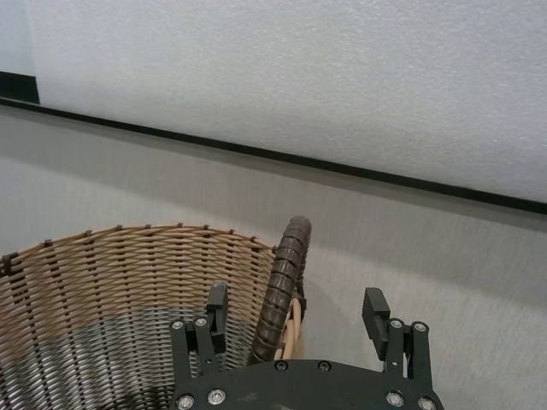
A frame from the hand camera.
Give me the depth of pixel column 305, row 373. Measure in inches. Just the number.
4.3
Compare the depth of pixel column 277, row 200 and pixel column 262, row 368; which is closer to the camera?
pixel column 262, row 368
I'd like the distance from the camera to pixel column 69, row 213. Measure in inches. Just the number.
26.9
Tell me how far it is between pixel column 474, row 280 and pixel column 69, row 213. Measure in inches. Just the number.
28.4
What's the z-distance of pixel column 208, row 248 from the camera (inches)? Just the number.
17.6
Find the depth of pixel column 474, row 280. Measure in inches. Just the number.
16.2
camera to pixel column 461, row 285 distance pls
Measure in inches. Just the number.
16.6
